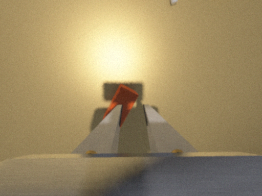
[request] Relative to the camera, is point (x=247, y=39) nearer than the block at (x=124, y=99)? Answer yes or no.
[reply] no
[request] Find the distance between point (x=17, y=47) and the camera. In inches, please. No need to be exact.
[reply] Measured from the camera, point (x=17, y=47) is 7 in away.
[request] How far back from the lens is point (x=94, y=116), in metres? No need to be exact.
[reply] The distance between the lens and point (x=94, y=116) is 0.21 m.
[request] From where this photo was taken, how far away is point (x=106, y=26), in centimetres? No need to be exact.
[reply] Measured from the camera, point (x=106, y=26) is 18 cm away.
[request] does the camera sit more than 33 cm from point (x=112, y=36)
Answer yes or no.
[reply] no
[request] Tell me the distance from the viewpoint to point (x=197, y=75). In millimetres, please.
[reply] Looking through the camera, point (x=197, y=75) is about 218 mm away.
